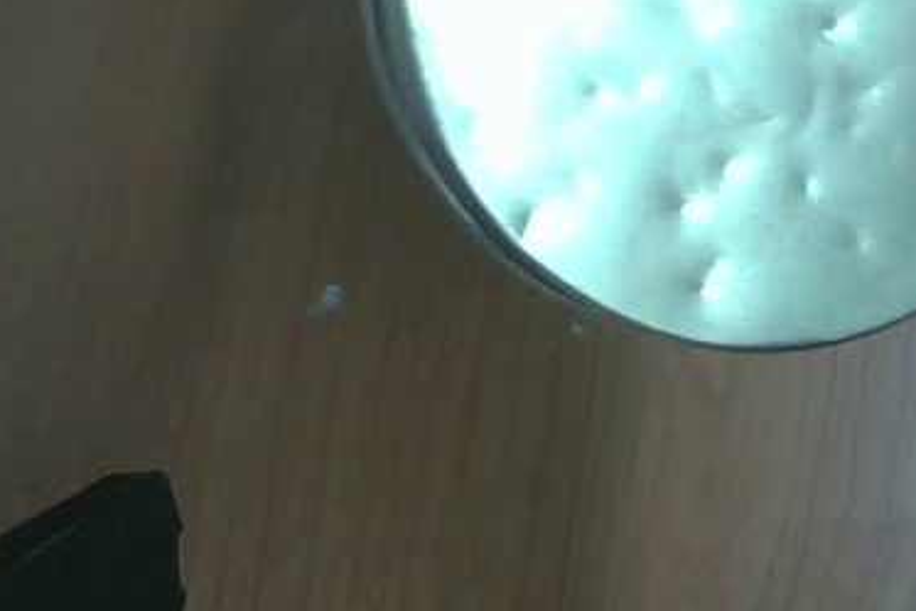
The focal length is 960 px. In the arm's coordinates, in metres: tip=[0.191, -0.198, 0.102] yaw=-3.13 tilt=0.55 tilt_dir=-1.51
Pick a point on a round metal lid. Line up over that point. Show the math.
Round metal lid: pixel (757, 23)
Where the gripper would land: (613, 419)
Error right in the picture ≈ 0.017 m
Error up in the picture ≈ 0.052 m
Picture right, in the arm's axes = (cos(yaw), sin(yaw)) = (cos(-3.13), sin(-3.13)) = (-1.000, -0.012)
Picture up, in the arm's axes = (-sin(yaw), cos(yaw)) = (0.012, -1.000)
Move = error right × picture right + error up × picture up = 0.017 × (-1.000, -0.012) + 0.052 × (0.012, -1.000) = (-0.016, -0.052) m
New position = tip + move = (0.191, -0.198) + (-0.016, -0.052) = (0.175, -0.250) m
Length of the move = √((-0.016)² + (-0.052)²) = 0.054 m
Lined up already (within 0.02 m)? 0.054 ≥ 0.02, so no
